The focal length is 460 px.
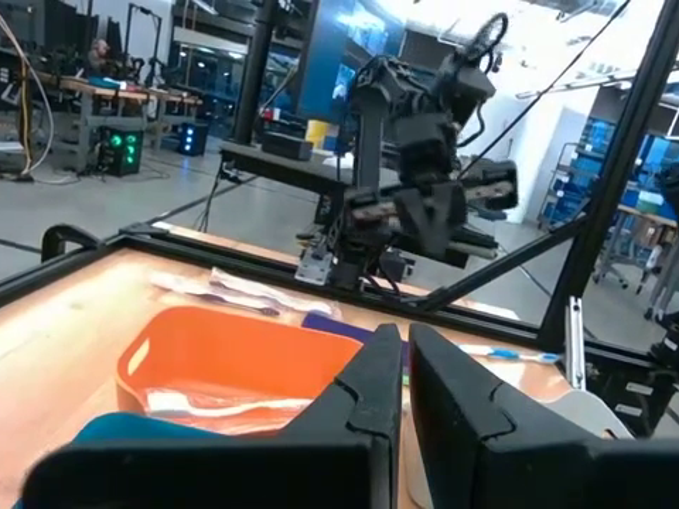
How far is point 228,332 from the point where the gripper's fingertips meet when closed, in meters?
0.35

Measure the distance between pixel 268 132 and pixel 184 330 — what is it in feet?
3.03

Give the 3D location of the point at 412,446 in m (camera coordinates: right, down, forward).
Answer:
(0.063, 0.165, 0.391)

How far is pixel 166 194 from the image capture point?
4.14 m

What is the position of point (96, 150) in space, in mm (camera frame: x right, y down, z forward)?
(-2145, -921, 4146)

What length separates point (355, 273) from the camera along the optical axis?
76.0cm

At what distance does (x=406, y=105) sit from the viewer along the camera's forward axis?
1.788ft

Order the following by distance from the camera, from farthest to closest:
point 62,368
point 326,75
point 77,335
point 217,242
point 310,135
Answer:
1. point 310,135
2. point 326,75
3. point 217,242
4. point 77,335
5. point 62,368

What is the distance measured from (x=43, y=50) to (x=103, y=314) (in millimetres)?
4018

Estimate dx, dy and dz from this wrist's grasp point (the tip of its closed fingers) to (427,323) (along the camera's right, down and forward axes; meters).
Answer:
(0.131, 0.093, 0.640)

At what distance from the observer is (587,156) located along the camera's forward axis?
4568 millimetres

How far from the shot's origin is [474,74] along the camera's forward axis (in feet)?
1.60

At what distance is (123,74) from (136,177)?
98.0 cm

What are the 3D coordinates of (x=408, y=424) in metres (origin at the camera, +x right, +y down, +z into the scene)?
(0.061, 0.151, 0.402)

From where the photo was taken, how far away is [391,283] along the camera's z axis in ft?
2.56

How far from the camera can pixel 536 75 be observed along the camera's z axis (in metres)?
4.58

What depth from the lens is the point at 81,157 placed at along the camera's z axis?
394.7 cm

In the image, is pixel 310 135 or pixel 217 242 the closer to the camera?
pixel 217 242

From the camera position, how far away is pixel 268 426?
36.1 cm

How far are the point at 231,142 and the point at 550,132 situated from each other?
4281mm

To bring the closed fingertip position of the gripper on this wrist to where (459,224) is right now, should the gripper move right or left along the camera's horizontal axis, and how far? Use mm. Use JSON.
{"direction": "right", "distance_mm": 108}

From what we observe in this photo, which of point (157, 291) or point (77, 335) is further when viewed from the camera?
point (157, 291)

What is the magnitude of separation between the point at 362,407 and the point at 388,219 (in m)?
0.46

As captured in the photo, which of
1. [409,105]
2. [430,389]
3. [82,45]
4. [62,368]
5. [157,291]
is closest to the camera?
[430,389]

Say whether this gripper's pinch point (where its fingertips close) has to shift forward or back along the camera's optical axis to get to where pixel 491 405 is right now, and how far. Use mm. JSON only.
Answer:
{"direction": "back", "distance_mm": 43}

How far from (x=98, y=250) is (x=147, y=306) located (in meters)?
0.16

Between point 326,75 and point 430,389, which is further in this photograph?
point 326,75
